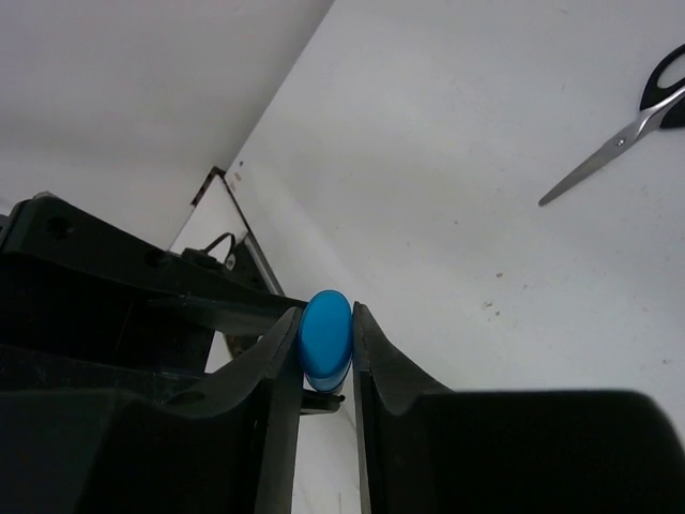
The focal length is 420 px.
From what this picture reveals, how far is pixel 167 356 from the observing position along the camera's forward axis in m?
0.188

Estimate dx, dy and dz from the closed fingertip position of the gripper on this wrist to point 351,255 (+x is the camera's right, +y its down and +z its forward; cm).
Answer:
(1.3, -2.4, 34.1)

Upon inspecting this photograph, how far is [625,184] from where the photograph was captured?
310 millimetres

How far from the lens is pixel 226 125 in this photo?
76.1cm

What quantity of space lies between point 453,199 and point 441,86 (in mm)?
141

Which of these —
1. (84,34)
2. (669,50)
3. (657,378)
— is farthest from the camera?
(84,34)

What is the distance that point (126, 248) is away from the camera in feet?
0.506

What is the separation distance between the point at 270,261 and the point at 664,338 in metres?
0.456

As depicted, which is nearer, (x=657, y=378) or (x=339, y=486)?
(x=657, y=378)

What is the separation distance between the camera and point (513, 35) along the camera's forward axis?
41.4 cm

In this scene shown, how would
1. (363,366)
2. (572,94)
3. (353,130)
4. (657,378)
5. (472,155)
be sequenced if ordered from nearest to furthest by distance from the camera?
(363,366)
(657,378)
(572,94)
(472,155)
(353,130)

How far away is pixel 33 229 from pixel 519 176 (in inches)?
13.86

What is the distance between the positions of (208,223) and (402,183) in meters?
0.428

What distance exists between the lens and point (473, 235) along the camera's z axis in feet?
1.270

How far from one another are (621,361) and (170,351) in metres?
0.283

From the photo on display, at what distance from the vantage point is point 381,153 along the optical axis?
0.501 m

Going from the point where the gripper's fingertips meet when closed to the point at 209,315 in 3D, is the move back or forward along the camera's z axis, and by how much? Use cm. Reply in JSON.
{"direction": "forward", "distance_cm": 2.7}

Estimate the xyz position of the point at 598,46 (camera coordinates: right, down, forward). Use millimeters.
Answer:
(213, -179, 351)

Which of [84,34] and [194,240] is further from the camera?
[194,240]

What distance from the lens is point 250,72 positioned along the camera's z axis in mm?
722

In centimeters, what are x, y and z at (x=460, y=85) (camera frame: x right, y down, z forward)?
(12.2, -18.4, 44.3)

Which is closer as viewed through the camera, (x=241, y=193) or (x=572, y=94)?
(x=572, y=94)

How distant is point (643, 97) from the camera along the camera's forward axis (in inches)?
12.30

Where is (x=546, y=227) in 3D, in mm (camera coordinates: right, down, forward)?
(164, -26, 342)

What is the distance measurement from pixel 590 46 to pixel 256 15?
0.516 meters

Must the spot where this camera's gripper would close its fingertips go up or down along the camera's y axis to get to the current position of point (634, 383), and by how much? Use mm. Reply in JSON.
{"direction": "down", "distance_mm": 62}

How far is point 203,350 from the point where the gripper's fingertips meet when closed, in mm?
89
